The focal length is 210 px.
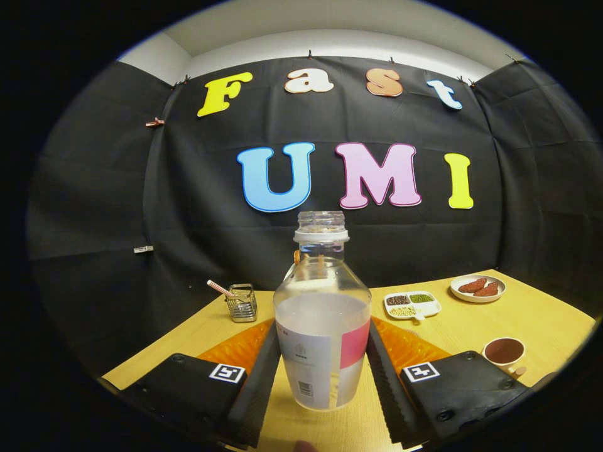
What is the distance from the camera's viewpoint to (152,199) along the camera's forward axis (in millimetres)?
780

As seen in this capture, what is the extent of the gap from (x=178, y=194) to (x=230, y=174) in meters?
0.269

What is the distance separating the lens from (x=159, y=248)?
788mm

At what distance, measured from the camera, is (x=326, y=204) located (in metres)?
0.760

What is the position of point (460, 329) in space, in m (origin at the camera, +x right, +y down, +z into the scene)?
(0.355, 0.274, 0.308)

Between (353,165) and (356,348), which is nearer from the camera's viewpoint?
(356,348)

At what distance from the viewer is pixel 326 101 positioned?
2.490 ft

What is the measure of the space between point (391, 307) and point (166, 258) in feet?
3.021

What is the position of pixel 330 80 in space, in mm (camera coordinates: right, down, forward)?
(108, -823, 759)

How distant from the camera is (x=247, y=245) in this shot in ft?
2.526

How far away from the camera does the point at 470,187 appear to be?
0.741 meters

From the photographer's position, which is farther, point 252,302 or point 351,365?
point 252,302

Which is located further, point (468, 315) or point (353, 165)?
point (353, 165)

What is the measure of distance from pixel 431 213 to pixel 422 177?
0.597ft

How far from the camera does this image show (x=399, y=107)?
0.747 meters

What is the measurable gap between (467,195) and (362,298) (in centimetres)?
101.2

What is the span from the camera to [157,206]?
2.592 feet

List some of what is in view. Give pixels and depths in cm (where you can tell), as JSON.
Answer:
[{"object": "bottle", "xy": [322, 326], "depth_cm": 9.6}, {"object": "tabletop", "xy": [542, 314]}, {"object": "wire holder", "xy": [242, 303]}, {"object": "small cup", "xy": [504, 350]}, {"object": "plate", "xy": [477, 288], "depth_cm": 44.1}]
